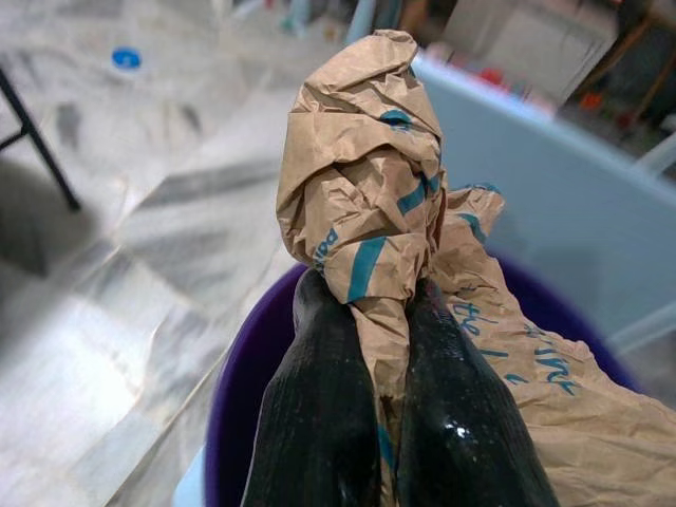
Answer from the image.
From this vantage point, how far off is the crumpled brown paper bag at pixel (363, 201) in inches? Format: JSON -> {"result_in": 3.1}
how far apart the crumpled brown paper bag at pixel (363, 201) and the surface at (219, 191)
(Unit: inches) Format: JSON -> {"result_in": 38.2}
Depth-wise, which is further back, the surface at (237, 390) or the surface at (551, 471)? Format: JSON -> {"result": "surface at (237, 390)"}
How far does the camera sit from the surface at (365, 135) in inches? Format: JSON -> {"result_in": 3.1}
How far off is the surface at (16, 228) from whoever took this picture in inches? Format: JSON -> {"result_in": 33.0}
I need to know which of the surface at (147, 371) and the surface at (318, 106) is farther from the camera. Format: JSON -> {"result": "surface at (147, 371)"}
